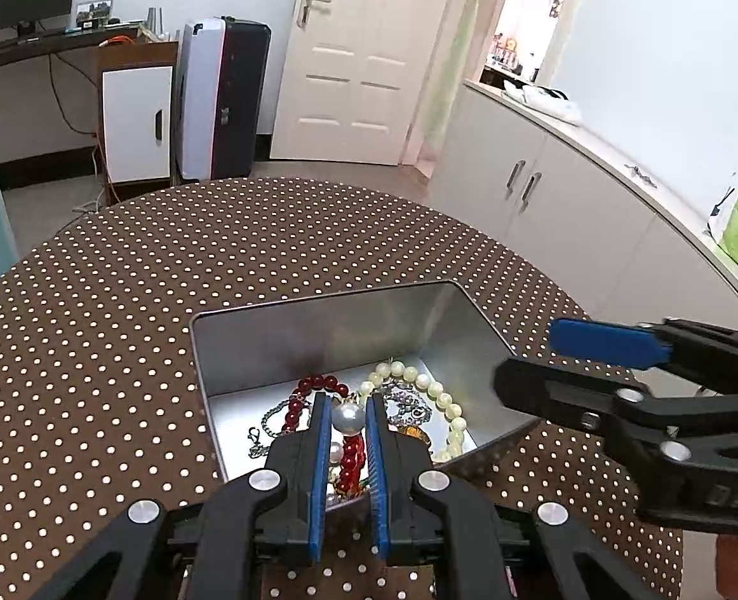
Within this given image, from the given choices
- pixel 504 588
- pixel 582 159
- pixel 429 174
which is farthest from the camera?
pixel 429 174

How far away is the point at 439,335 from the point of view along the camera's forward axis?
23.1cm

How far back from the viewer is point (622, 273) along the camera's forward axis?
789 mm

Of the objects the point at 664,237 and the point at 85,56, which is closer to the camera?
the point at 664,237

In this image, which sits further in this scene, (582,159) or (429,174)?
(429,174)

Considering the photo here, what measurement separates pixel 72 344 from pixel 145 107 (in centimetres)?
131.7

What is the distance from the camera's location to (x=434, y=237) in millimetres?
382

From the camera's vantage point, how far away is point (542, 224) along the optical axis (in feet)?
3.233

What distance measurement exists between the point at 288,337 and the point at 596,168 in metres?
0.924

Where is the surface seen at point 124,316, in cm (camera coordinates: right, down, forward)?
(-15.8, 1.0, 21.7)

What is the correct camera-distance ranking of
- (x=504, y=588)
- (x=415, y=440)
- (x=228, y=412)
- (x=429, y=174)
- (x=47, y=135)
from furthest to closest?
(x=429, y=174) → (x=47, y=135) → (x=228, y=412) → (x=415, y=440) → (x=504, y=588)

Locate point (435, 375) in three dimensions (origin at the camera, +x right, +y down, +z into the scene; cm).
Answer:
(4.2, 4.7, 24.0)

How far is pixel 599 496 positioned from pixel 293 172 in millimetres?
2040

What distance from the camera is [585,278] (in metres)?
0.886

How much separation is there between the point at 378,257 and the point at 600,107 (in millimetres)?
1383

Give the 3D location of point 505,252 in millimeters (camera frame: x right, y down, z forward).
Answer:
(148, -52, 401)

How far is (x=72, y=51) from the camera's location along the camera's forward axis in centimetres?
116.0

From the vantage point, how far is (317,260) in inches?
12.17

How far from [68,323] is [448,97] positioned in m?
2.435

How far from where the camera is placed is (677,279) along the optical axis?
65.3 cm

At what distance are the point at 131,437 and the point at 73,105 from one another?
81.50 inches

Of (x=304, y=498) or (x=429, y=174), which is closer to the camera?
(x=304, y=498)

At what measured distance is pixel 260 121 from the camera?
1.918m
